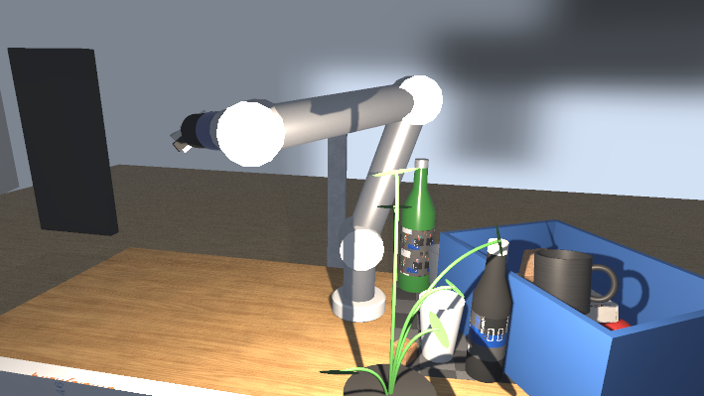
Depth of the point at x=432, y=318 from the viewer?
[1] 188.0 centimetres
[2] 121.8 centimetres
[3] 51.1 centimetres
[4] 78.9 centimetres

3

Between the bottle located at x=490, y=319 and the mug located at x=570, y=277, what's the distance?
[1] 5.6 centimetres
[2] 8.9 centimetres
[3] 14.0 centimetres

3

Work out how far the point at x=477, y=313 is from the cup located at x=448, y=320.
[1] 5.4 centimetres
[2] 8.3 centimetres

1

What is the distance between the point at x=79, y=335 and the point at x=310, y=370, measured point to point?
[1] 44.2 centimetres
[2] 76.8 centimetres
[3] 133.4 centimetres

1

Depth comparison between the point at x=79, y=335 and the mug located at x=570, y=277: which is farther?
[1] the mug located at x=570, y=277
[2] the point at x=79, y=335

2

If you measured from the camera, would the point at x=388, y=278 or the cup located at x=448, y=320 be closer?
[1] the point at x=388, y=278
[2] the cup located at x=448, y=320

2

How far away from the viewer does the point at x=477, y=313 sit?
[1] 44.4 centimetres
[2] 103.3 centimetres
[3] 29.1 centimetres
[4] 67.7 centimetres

4

